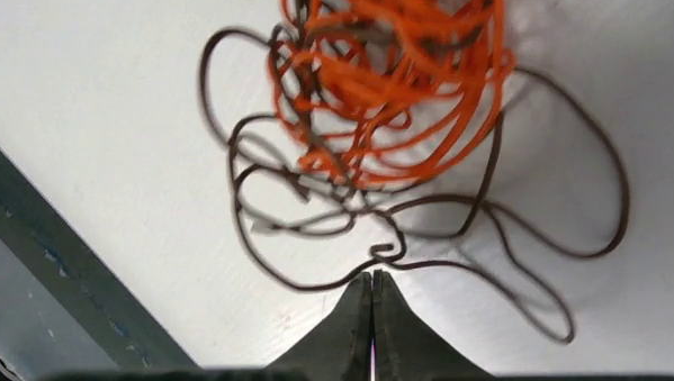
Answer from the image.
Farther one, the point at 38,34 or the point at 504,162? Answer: the point at 38,34
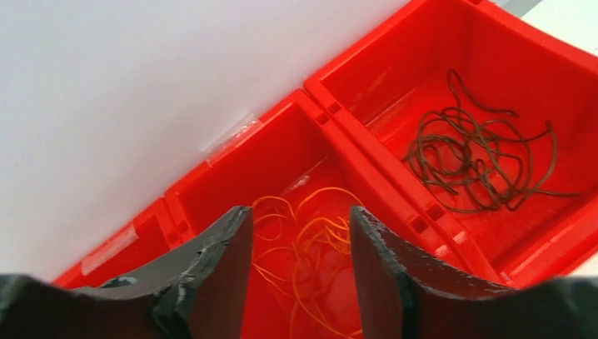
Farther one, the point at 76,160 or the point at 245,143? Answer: the point at 245,143
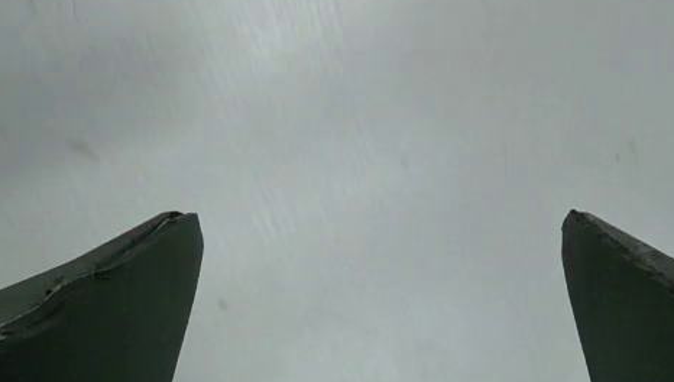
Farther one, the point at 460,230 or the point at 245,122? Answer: the point at 460,230
